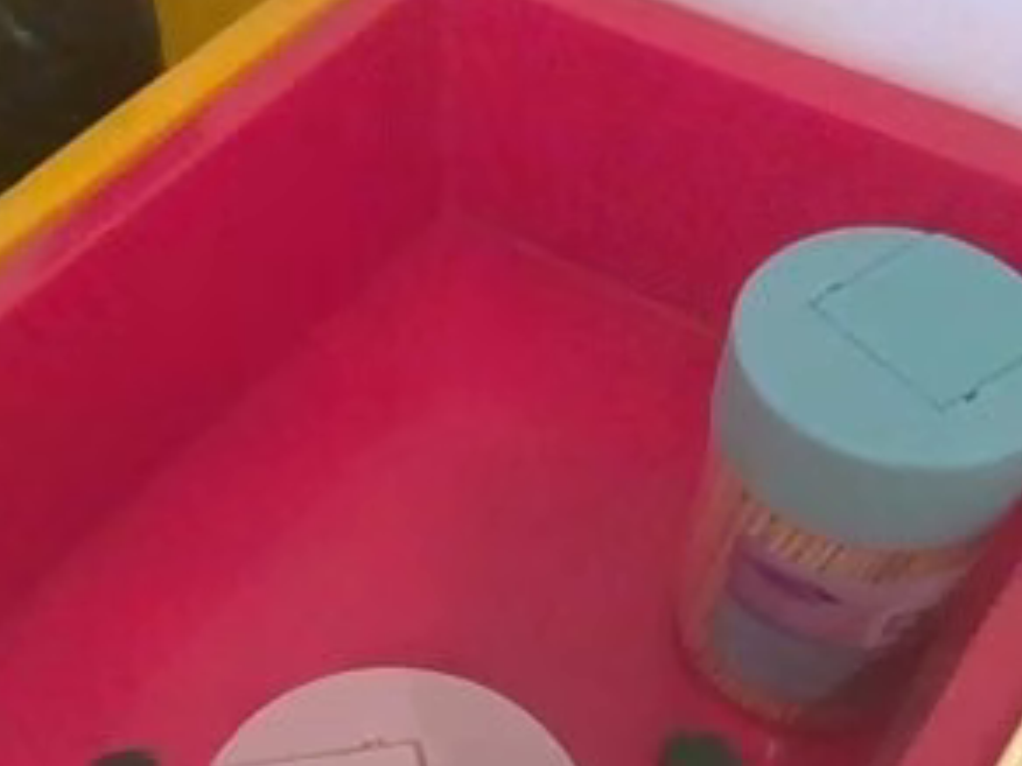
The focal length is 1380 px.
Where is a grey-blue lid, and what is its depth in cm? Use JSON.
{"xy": [897, 376], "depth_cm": 19.6}
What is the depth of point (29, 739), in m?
0.261
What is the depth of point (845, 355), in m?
0.198
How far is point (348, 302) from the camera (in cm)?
31.9
